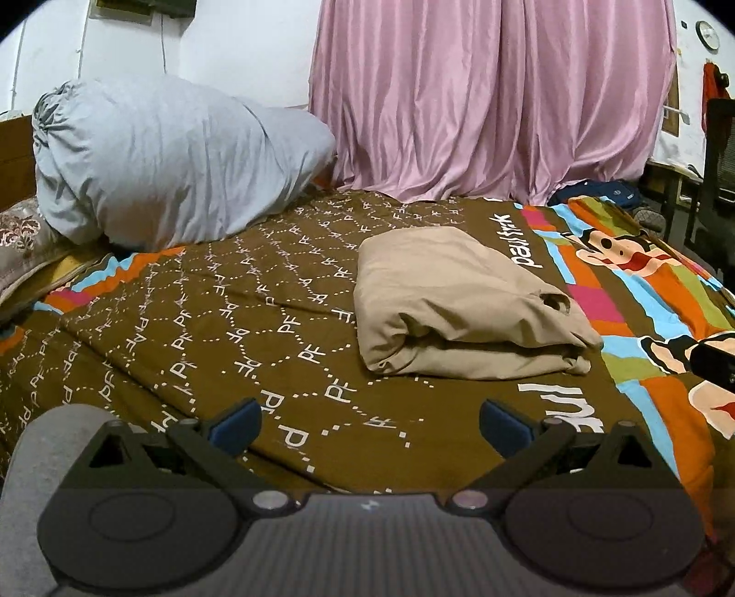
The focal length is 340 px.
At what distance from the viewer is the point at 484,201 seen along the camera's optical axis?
1125mm

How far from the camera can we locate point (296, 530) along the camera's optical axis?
5.0cm

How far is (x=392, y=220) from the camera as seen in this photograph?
88.1 centimetres

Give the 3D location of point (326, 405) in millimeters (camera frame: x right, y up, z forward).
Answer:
(-39, -76, 292)

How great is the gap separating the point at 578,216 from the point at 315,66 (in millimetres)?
1244

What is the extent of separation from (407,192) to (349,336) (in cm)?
82.2

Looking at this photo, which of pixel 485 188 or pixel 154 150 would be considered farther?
pixel 485 188

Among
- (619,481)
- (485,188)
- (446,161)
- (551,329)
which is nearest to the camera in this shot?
(619,481)

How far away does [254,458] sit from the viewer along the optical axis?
241mm

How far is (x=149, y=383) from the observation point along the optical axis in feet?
0.889

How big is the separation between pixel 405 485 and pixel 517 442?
0.462 feet

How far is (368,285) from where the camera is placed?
1.225ft

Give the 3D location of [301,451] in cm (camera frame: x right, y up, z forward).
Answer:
(-5.3, -10.1, 24.2)

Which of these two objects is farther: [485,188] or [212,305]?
[485,188]

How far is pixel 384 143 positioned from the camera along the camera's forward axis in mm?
1250

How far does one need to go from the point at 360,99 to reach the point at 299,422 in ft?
4.431

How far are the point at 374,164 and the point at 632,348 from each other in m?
1.201

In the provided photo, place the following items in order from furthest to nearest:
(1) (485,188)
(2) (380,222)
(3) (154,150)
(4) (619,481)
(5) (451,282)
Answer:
(1) (485,188) > (2) (380,222) > (3) (154,150) > (5) (451,282) > (4) (619,481)

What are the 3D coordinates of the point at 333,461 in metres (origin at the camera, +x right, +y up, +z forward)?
(-0.028, -0.106, 0.237)

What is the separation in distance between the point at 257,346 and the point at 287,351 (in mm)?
39

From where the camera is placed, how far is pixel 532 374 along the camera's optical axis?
32.6 centimetres

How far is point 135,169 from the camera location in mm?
544
